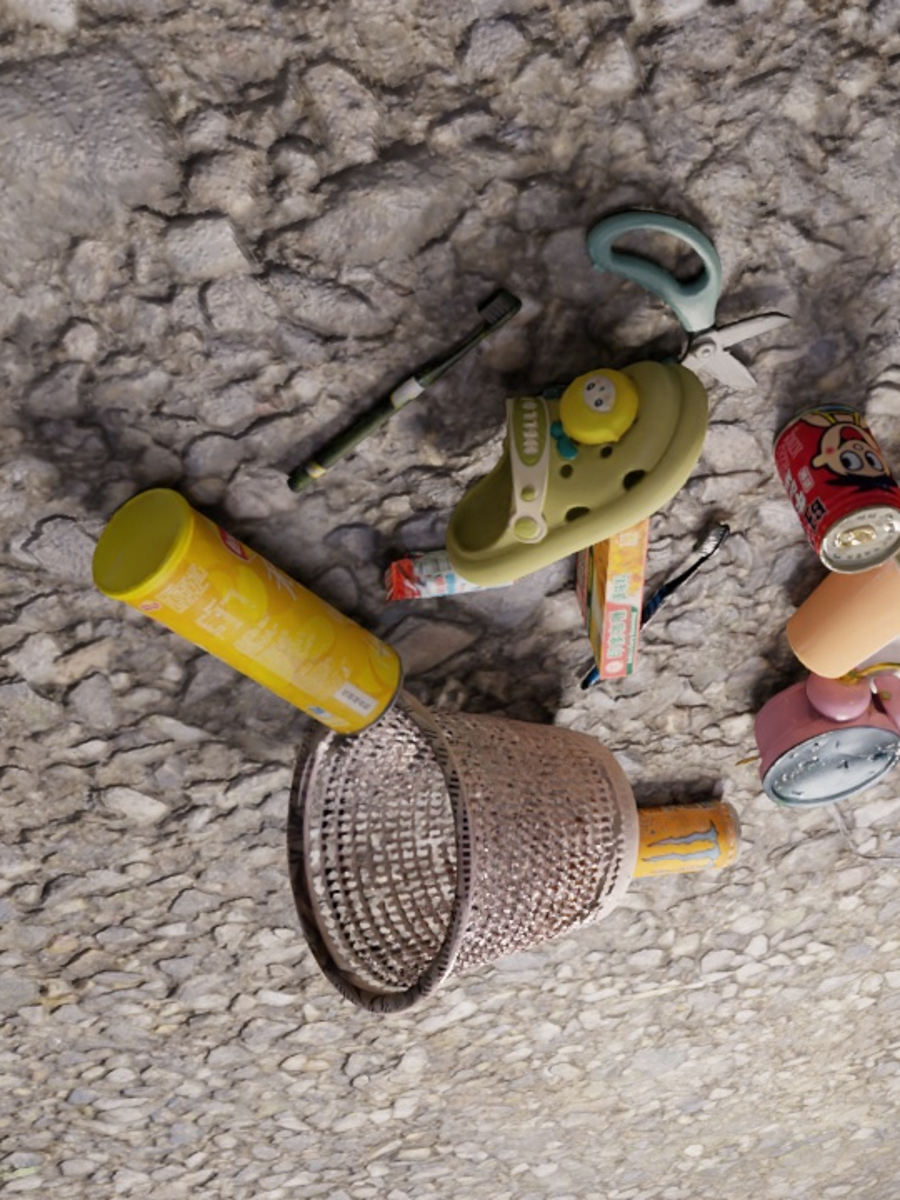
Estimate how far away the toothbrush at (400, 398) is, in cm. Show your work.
Edges: (293, 490), (513, 295)
Actual size parallel to the image plane ≈ 17.0 cm
Size in pixels = sqrt((513 - 293)^2 + (490 - 295)^2) = 294 px
Focal length ≈ 1530 px
Distance from the camera = focal length * actual size / size in pixels = 1530 * 17.0 / 294 = 88.5 cm
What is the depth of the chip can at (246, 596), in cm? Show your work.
Edges: (108, 519), (389, 706)
Actual size parallel to the image plane ≈ 21.0 cm
Size in pixels = sqrt((389 - 108)^2 + (706 - 519)^2) = 338 px
Distance from the camera = focal length * actual size / size in pixels = 1530 * 21.0 / 338 = 95.1 cm
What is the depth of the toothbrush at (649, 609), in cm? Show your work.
Edges: (727, 522), (582, 688)
Actual size parallel to the image plane ≈ 15.8 cm
Size in pixels = sqrt((727 - 582)^2 + (688 - 522)^2) = 220 px
Distance from the camera = focal length * actual size / size in pixels = 1530 * 15.8 / 220 = 109.9 cm
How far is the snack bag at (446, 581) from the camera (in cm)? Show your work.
Edges: (387, 600), (496, 586)
Actual size parallel to the image plane ≈ 7.2 cm
Size in pixels = sqrt((496 - 387)^2 + (600 - 586)^2) = 110 px
Distance from the camera = focal length * actual size / size in pixels = 1530 * 7.2 / 110 = 100.1 cm
